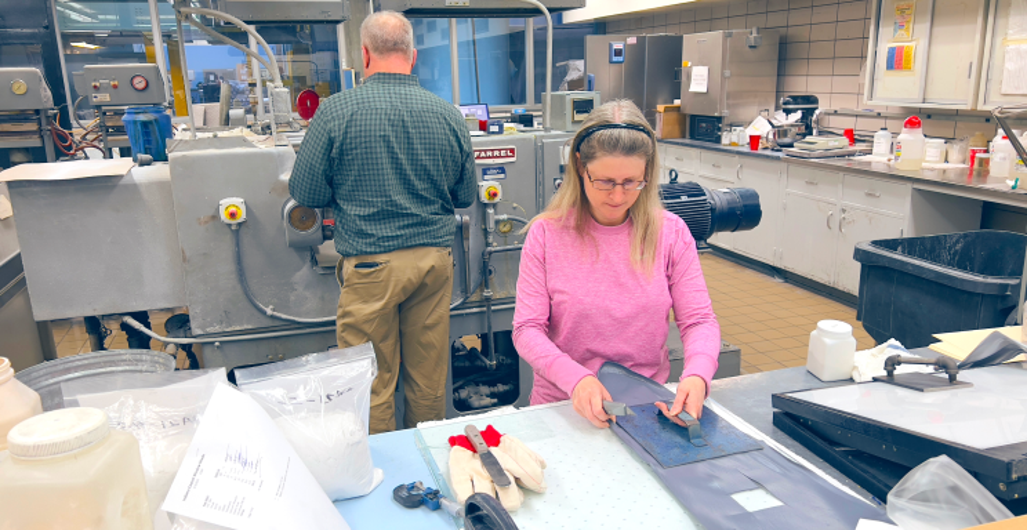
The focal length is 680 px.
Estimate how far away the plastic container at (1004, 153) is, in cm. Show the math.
Endpoints: (1004, 133), (1001, 177)
Physical size ~ 23.2 cm
Apparent size = sqrt((1004 - 1001)**2 + (177 - 133)**2) = 44 px
Distance from the camera = focal length * physical size / apparent size = 680 * 23.2 / 44 = 358.5 cm
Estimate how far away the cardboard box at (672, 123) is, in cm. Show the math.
Endpoints: (670, 104), (670, 138)
Physical size ~ 30.2 cm
Apparent size = 138 - 104 = 34 px
Distance from the camera = focal length * physical size / apparent size = 680 * 30.2 / 34 = 604.0 cm
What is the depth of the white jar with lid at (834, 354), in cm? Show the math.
Endpoints: (830, 319), (830, 381)
Physical size ~ 13.1 cm
Apparent size = 381 - 319 = 62 px
Distance from the camera = focal length * physical size / apparent size = 680 * 13.1 / 62 = 143.7 cm
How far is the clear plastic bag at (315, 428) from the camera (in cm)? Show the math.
Endpoints: (335, 349), (334, 500)
Physical size ~ 22.5 cm
Apparent size = sqrt((335 - 334)**2 + (500 - 349)**2) = 151 px
Distance from the camera = focal length * physical size / apparent size = 680 * 22.5 / 151 = 101.3 cm
